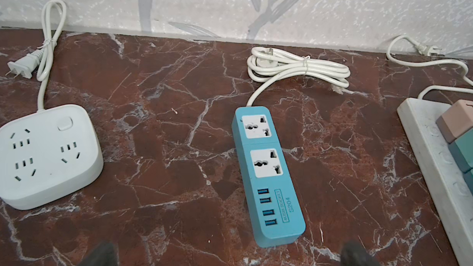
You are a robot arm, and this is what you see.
Prompt: Determine if the blue power strip at column 269, row 175 sits right or left of the white square socket block at column 46, row 155 in the picture.
Response: right

Prompt: Will moving the gripper forward by 10 centimetres undershoot the blue power strip at column 269, row 175 at the fingertips? (Y/N)
Response: Y

Prompt: Is 10 centimetres of forward travel enough to carry the fingertips beyond the point where they line up with the white square socket block at column 46, row 155? (Y/N)
Response: N

